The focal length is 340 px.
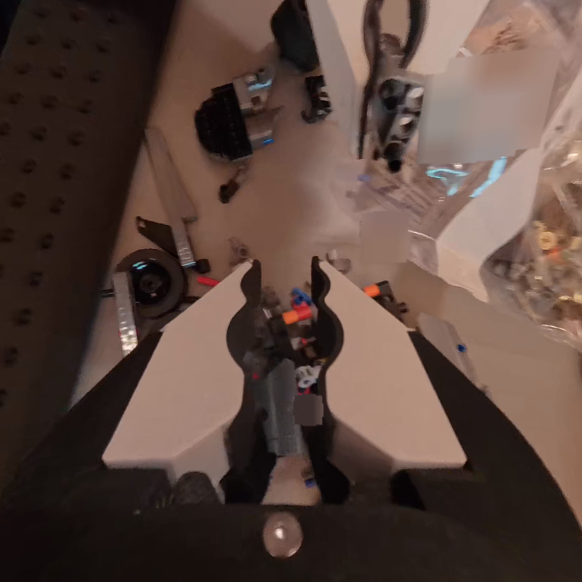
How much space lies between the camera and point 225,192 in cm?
22.7

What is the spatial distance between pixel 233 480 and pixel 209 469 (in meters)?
0.15

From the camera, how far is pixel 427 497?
0.189ft

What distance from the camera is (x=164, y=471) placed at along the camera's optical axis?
6.1cm

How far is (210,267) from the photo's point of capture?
227 mm

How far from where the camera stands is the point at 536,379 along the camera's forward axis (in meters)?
0.24

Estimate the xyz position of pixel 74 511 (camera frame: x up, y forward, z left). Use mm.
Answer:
(-35, 54, 35)

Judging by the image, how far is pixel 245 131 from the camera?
0.23 meters

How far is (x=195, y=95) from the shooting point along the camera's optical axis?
0.811 ft

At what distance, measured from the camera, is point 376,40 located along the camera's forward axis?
0.11m

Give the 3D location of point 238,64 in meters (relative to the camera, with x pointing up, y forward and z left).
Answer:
(0.167, 0.255, 0.040)

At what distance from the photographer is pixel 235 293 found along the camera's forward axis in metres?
0.11

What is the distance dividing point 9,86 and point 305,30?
0.19 m

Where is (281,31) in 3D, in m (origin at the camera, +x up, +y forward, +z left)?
(0.172, 0.231, 0.007)

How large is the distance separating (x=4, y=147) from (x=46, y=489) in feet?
0.76

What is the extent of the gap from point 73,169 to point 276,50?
0.558 ft
